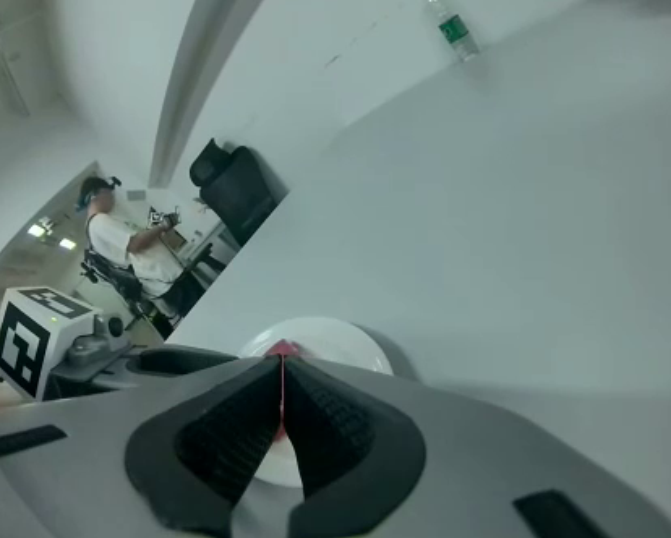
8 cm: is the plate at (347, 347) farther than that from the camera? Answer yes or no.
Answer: Yes.
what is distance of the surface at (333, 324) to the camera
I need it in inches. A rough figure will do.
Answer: About 8 in.
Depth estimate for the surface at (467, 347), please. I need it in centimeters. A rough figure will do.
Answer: About 13 cm.
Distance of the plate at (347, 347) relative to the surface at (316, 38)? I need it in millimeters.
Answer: About 964 mm.
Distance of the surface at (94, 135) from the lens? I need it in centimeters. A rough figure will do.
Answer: About 156 cm.
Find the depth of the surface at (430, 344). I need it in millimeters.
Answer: About 149 mm.
